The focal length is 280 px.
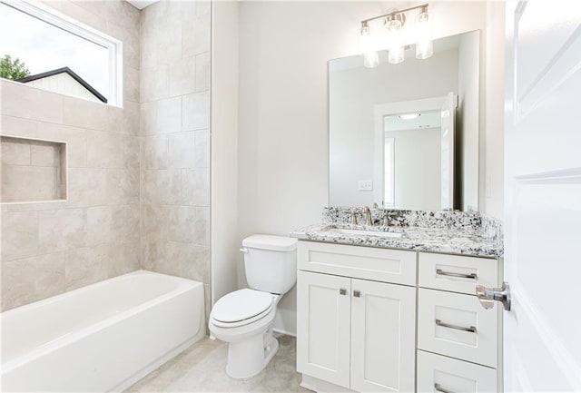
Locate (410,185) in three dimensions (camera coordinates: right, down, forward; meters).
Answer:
(0.78, -0.07, 1.82)

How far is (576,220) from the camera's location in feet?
1.10

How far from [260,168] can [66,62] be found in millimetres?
1660

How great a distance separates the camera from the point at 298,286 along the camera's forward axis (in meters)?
1.60

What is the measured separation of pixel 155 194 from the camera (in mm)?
2467

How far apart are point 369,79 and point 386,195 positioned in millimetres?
799

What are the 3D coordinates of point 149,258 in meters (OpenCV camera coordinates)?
(-1.27, 0.56, 2.53)

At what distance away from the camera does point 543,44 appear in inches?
17.5

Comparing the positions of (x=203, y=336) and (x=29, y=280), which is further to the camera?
(x=203, y=336)

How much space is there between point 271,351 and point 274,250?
2.32ft

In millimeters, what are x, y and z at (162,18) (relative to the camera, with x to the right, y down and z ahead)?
(-1096, -1528, 2412)

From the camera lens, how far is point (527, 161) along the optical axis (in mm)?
507

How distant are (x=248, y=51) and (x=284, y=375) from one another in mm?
2444

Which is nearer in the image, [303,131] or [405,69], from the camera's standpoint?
[405,69]

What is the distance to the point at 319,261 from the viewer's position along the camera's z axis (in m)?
1.54

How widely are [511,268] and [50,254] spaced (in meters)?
2.52

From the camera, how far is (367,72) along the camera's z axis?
1.91 m

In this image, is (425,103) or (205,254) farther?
(205,254)

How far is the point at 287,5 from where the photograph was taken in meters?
2.17

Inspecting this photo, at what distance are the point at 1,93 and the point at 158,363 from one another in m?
1.92

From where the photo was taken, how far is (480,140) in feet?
5.22
